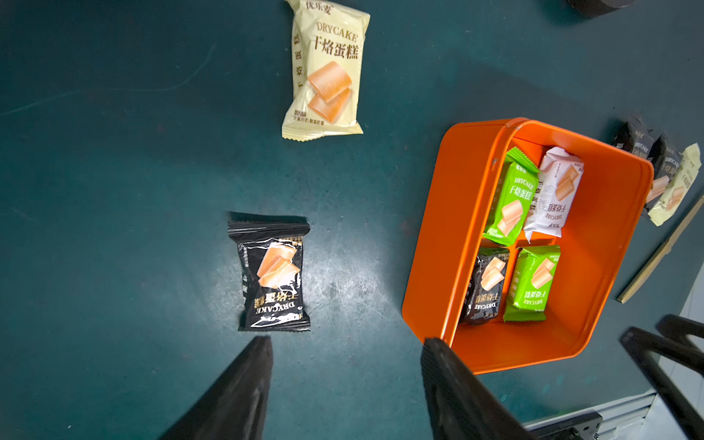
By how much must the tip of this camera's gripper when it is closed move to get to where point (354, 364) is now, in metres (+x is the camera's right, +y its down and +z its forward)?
(0.005, 0.081, 0.135)

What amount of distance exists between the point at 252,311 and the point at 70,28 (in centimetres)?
17.1

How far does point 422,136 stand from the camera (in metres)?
0.195

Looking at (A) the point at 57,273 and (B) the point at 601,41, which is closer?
(A) the point at 57,273

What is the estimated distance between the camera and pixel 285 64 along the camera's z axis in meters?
0.154

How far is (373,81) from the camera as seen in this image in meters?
0.173

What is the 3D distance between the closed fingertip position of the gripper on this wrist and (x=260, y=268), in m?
0.091

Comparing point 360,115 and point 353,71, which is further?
point 360,115

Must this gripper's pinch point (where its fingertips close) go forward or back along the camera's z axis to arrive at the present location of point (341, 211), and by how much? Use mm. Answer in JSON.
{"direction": "forward", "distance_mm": 94}

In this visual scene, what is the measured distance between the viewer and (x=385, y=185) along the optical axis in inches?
7.68

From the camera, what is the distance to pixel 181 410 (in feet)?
0.610

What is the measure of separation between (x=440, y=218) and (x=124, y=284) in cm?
21.9

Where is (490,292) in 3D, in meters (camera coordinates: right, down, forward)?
(0.136, 0.070, 0.237)

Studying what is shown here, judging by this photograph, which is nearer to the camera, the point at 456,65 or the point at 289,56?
the point at 289,56

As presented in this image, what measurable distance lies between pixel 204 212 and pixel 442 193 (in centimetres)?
17.1

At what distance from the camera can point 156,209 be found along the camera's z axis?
150mm

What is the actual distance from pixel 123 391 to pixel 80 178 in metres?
0.137

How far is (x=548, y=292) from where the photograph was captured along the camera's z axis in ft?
0.873

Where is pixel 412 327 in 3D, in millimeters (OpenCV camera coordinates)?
(56, 93, 216)

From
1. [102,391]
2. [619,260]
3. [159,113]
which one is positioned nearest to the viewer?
[159,113]

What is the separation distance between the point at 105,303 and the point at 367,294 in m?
0.179

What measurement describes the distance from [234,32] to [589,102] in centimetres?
32.0

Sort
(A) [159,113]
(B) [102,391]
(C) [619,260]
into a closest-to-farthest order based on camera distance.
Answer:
(A) [159,113]
(B) [102,391]
(C) [619,260]

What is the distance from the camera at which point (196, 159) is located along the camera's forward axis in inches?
5.93

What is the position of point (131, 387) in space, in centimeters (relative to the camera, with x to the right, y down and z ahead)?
(-15.1, 11.3, 17.1)

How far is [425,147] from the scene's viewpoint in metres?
0.198

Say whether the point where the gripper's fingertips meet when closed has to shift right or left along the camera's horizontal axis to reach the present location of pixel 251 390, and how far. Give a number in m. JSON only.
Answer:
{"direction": "left", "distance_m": 0.030}
